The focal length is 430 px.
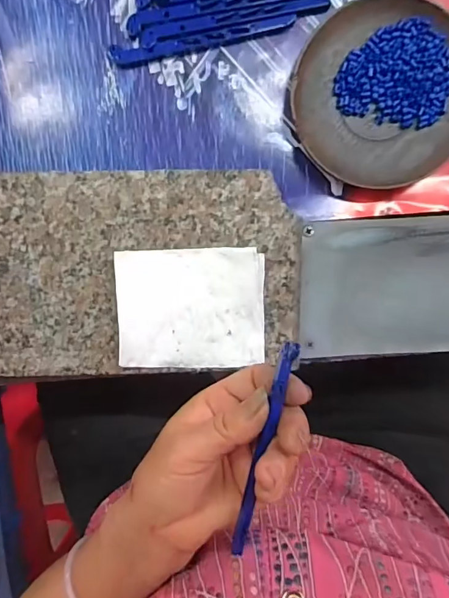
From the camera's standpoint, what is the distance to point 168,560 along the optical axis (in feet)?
0.84

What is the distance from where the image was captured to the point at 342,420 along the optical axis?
1.704ft

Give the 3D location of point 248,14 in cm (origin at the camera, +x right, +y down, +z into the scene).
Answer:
(1.5, -18.4, 28.6)

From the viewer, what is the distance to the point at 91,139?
0.29 metres

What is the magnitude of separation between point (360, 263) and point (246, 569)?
0.21 metres

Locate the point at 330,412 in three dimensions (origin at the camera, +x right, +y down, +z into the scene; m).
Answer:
(0.127, 0.138, 0.525)

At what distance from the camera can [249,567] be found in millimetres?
270

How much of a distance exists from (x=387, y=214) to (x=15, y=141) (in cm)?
25.9

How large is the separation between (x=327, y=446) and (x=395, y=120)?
11.19 inches

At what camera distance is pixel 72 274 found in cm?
27.8

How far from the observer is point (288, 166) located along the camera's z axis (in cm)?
30.0

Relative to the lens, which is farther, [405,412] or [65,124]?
[405,412]

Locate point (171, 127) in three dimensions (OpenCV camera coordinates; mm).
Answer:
(-36, -116, 295)

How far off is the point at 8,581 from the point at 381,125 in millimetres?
535

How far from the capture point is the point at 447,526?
0.43 metres

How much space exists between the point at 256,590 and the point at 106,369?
6.62 inches

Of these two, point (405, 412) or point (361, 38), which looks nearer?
point (361, 38)

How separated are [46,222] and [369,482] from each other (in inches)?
13.43

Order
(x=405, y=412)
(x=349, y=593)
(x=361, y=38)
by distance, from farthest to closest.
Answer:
(x=405, y=412) > (x=361, y=38) > (x=349, y=593)

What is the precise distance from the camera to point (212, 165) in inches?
11.70

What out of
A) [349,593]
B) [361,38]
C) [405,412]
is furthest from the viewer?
[405,412]

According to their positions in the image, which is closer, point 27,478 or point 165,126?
point 165,126

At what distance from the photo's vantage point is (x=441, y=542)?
0.31 meters
